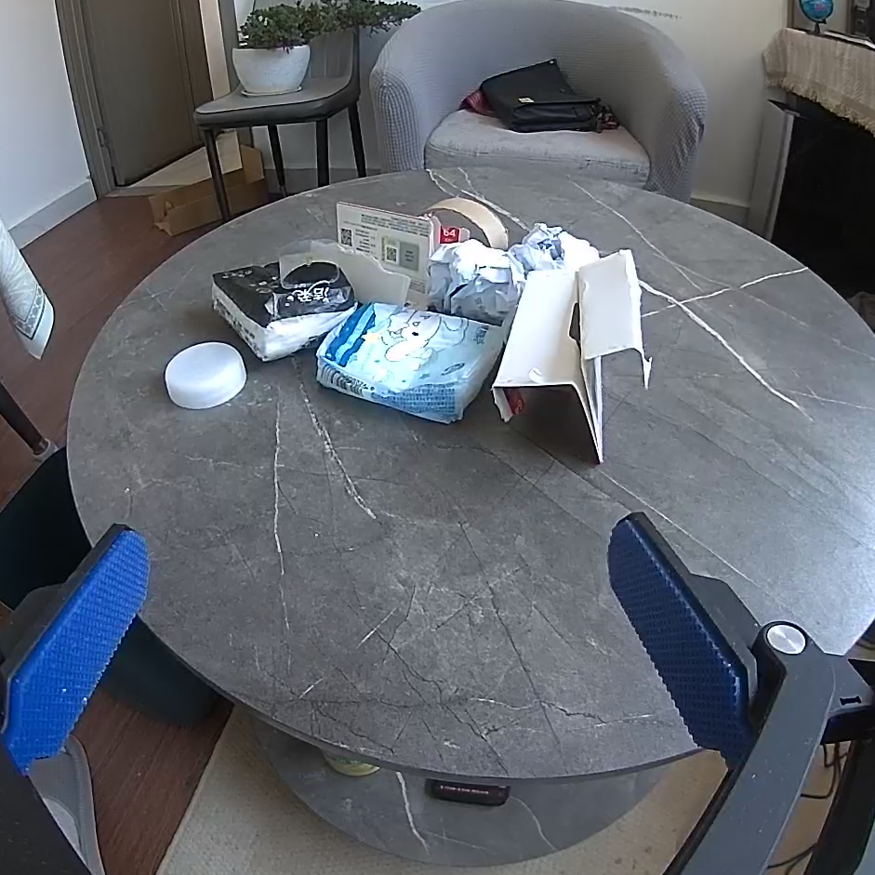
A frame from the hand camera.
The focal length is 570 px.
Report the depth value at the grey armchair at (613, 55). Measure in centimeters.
From the viewpoint of this photo, the grey armchair at (613, 55) is 119.4cm away.
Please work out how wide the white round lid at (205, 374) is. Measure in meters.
The true width of the white round lid at (205, 374) is 0.039m.
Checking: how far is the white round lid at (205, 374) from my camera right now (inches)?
Looking through the camera, the white round lid at (205, 374) is about 10.2in away.
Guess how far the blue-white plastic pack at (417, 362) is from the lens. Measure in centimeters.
The distance between the lens and the blue-white plastic pack at (417, 362) is 25.5cm.
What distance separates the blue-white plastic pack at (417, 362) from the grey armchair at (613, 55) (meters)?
The grey armchair at (613, 55) lies at a distance from the blue-white plastic pack at (417, 362) of about 1.334m.
